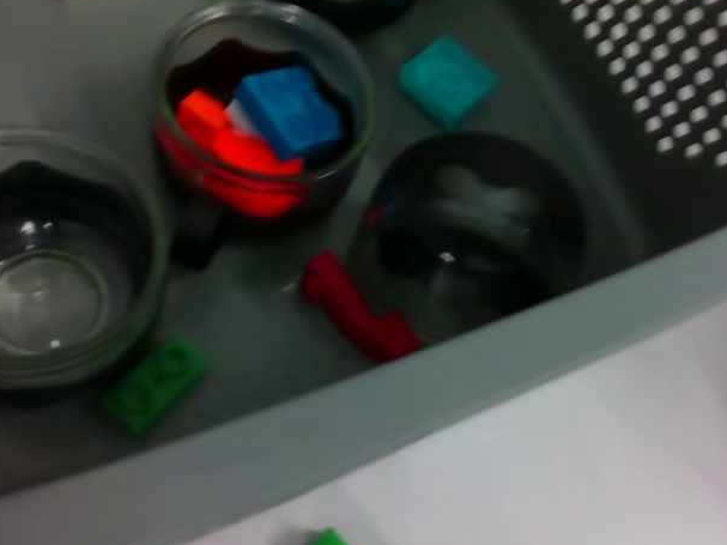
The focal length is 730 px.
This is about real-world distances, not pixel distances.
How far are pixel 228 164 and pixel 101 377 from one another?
0.08 meters

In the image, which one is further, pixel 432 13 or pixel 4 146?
pixel 432 13

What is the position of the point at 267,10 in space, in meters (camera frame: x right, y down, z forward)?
(-0.035, -0.096, 0.269)

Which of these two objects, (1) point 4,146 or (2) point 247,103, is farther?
(2) point 247,103

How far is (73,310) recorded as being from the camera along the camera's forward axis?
244 mm

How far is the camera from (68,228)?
247 mm

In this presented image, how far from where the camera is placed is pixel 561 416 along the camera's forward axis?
0.937 feet

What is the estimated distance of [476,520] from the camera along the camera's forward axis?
0.849 feet

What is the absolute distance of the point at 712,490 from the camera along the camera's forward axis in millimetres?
289

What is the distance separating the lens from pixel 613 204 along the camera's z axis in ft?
1.08

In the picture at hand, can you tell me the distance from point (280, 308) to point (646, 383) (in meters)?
0.15

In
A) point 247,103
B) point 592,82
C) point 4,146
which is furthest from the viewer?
point 592,82

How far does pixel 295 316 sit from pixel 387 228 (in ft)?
0.17

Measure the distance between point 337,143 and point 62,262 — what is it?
0.351 feet

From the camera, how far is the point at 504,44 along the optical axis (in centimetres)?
35.0

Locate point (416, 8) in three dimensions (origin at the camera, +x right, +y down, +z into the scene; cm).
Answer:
(2.5, -12.4, 34.6)

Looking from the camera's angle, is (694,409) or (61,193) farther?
(694,409)

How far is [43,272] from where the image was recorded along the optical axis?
24.6 cm

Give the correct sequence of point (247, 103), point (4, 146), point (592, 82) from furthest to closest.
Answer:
point (592, 82) > point (247, 103) > point (4, 146)

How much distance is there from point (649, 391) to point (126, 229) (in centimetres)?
21.3

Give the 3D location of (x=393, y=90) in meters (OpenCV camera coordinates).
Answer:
(0.013, -0.081, 0.325)

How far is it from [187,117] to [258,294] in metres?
0.07

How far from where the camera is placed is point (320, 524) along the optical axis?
244 millimetres
